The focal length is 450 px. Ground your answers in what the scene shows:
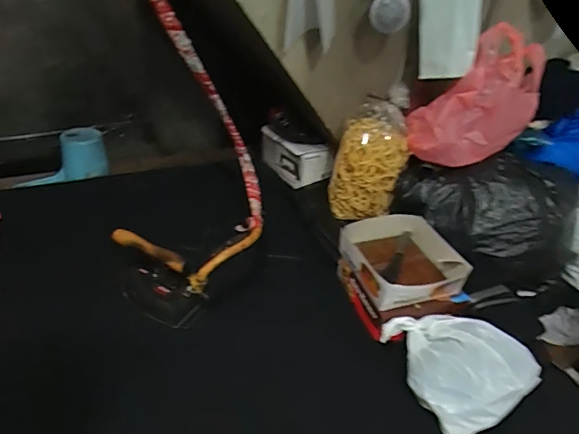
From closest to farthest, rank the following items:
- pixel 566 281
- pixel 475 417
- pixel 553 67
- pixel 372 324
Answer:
1. pixel 475 417
2. pixel 372 324
3. pixel 566 281
4. pixel 553 67

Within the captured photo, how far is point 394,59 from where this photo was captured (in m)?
1.14

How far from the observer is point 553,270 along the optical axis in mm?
1021

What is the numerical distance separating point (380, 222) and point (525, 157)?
419 millimetres

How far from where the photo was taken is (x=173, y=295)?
2.959 ft

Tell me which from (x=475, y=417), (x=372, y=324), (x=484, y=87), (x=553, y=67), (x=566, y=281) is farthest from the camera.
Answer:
(x=553, y=67)

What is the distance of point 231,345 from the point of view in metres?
0.88

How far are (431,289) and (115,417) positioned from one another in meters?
0.67

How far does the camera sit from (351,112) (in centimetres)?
120.4

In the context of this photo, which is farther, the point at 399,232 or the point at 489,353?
the point at 399,232

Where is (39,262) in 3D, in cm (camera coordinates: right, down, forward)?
(-53.6, 9.6, 95.3)

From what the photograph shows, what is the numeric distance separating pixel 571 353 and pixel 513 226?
32.43 inches

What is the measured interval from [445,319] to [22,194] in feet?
3.44

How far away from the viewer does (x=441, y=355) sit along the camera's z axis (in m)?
0.78

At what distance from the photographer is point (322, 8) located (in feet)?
3.18

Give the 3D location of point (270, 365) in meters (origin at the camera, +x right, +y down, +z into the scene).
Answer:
(-0.039, 0.299, 0.895)

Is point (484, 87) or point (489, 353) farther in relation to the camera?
point (484, 87)

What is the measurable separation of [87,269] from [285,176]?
580mm

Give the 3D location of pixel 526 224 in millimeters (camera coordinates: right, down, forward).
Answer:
(505, 16, 949)

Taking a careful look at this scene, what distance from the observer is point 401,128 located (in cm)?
107.0

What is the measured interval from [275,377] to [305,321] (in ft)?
0.42

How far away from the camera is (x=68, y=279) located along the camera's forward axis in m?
0.96

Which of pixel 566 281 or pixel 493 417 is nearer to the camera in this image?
pixel 493 417
